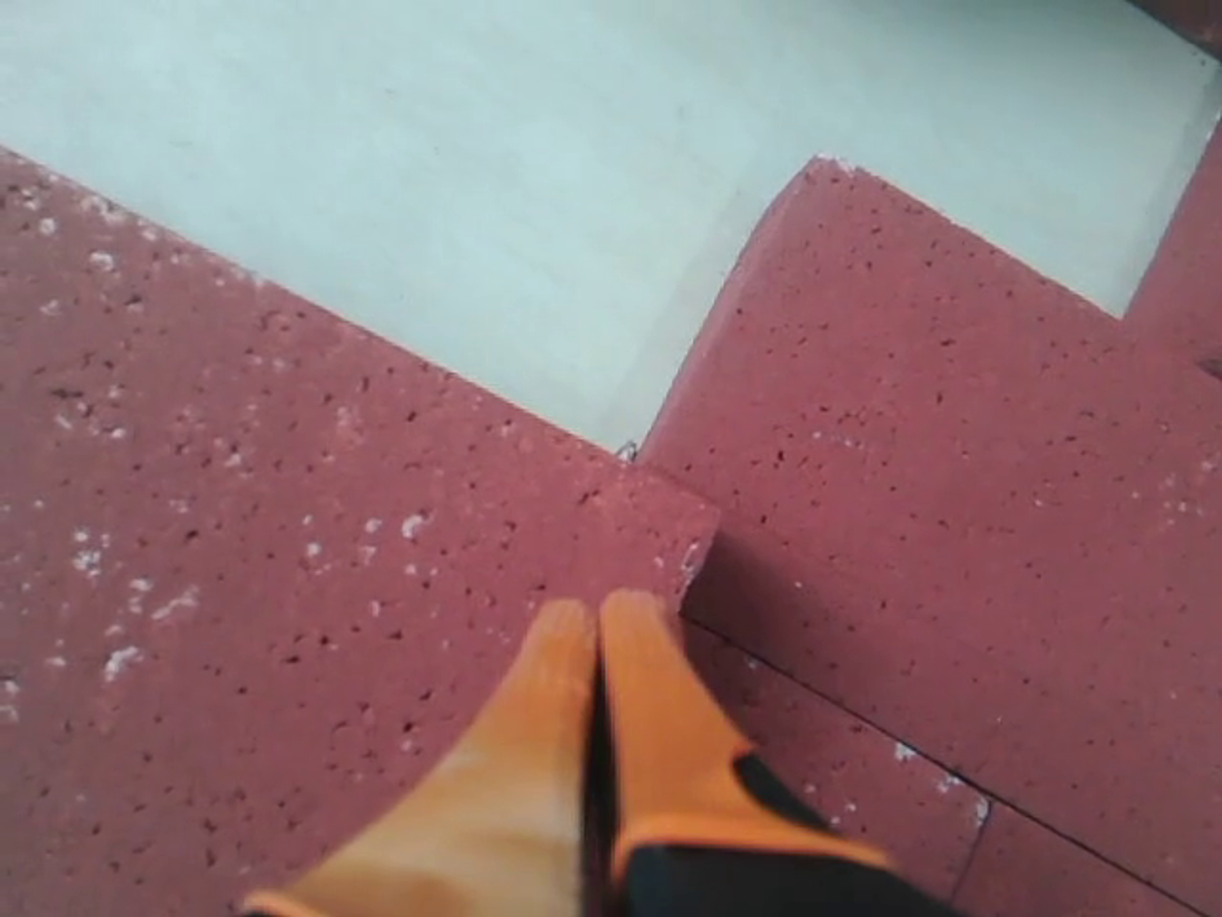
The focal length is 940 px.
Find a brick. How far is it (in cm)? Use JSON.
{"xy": [961, 472], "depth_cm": 23.1}
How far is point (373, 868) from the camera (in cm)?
6.3
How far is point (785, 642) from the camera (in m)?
0.223
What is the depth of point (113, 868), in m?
0.156
